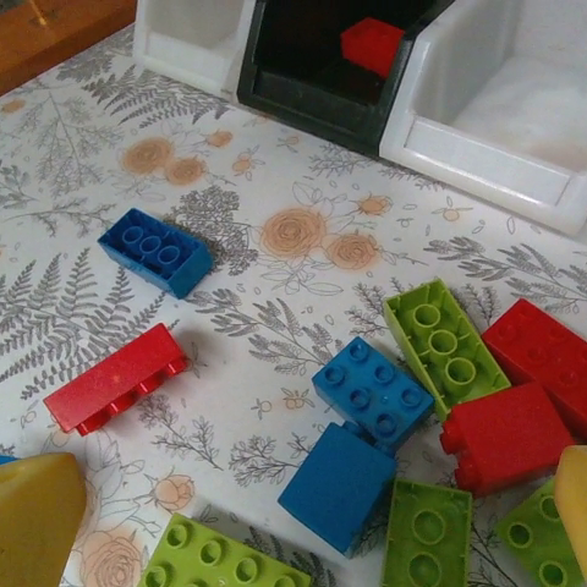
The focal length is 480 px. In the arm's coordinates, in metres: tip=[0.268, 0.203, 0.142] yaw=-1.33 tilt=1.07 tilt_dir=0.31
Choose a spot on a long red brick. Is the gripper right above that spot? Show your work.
Long red brick: at (564, 366)
Going straight down, the gripper lands at: (358, 553)
Error right in the picture ≈ 0.096 m
Error up in the picture ≈ 0.069 m
Picture right, in the arm's axes = (cos(yaw), sin(yaw)) = (cos(-1.33), sin(-1.33)) = (0.238, -0.971)
Picture up, in the arm's axes = (-sin(yaw), cos(yaw)) = (0.971, 0.238)
Move = error right × picture right + error up × picture up = 0.096 × (0.238, -0.971) + 0.069 × (0.971, 0.238) = (0.090, -0.077) m
Goal = tip + move = (0.268, 0.203) + (0.090, -0.077) = (0.358, 0.126) m
Length of the move = √(0.090² + (-0.077)²) = 0.118 m
Lined up (within 0.02 m)? 0.118 ≥ 0.02, so no
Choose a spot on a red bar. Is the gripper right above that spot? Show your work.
Red bar: at (115, 378)
Going straight down, the gripper lands at: (358, 553)
Error right in the picture ≈ -0.108 m
Error up in the picture ≈ 0.075 m
Picture right, in the arm's axes = (cos(yaw), sin(yaw)) = (cos(-1.33), sin(-1.33)) = (0.238, -0.971)
Picture up, in the arm's axes = (-sin(yaw), cos(yaw)) = (0.971, 0.238)
Move = error right × picture right + error up × picture up = -0.108 × (0.238, -0.971) + 0.075 × (0.971, 0.238) = (0.047, 0.123) m
Goal = tip + move = (0.268, 0.203) + (0.047, 0.123) = (0.315, 0.326) m
Length of the move = √(0.047² + 0.123²) = 0.132 m
Lined up (within 0.02 m)? 0.132 ≥ 0.02, so no
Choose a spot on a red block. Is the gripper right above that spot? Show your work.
Red block: at (372, 45)
Going straight down, the gripper lands at: (358, 553)
Error right in the picture ≈ 0.037 m
Error up in the picture ≈ 0.345 m
Picture right, in the arm's axes = (cos(yaw), sin(yaw)) = (cos(-1.33), sin(-1.33)) = (0.238, -0.971)
Picture up, in the arm's axes = (-sin(yaw), cos(yaw)) = (0.971, 0.238)
Move = error right × picture right + error up × picture up = 0.037 × (0.238, -0.971) + 0.345 × (0.971, 0.238) = (0.344, 0.046) m
Goal = tip + move = (0.268, 0.203) + (0.344, 0.046) = (0.612, 0.249) m
Length of the move = √(0.344² + 0.046²) = 0.347 m
Lined up (within 0.02 m)? 0.347 ≥ 0.02, so no
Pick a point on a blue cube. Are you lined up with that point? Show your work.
Blue cube: at (339, 486)
Going straight down, the gripper lands at: (358, 553)
Error right in the picture ≈ -0.005 m
Error up in the picture ≈ 0.022 m
Picture right, in the arm's axes = (cos(yaw), sin(yaw)) = (cos(-1.33), sin(-1.33)) = (0.238, -0.971)
Picture up, in the arm's axes = (-sin(yaw), cos(yaw)) = (0.971, 0.238)
Move = error right × picture right + error up × picture up = -0.005 × (0.238, -0.971) + 0.022 × (0.971, 0.238) = (0.020, 0.010) m
Goal = tip + move = (0.268, 0.203) + (0.020, 0.010) = (0.288, 0.213) m
Length of the move = √(0.020² + 0.010²) = 0.022 m
Lined up (within 0.02 m)? 0.022 ≥ 0.02, so no
